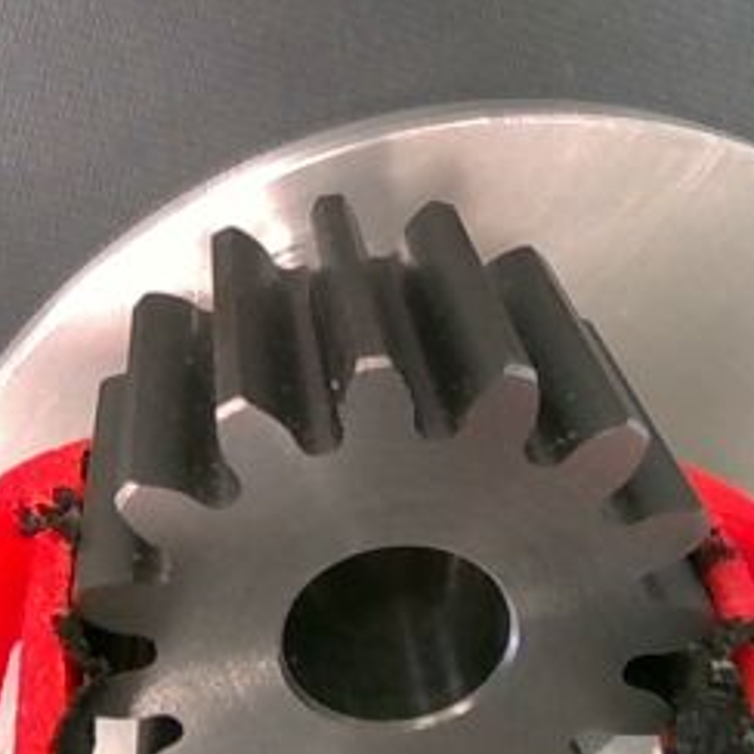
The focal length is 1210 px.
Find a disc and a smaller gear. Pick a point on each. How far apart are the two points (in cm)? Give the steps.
Disc: pixel (724, 224), depth: about 12.6 cm
Smaller gear: pixel (267, 520), depth: about 7.6 cm
Offset across the image: about 5.2 cm
Depth offset = 12.6 - 7.6 = 5.0 cm
Total distance = sqrt(offset across the image^2 + depth offset^2) = sqrt(5.2^2 + 5.0^2) = 7.2 cm
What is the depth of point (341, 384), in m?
0.075
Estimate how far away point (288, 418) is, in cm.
7.6
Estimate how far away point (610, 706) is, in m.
0.081
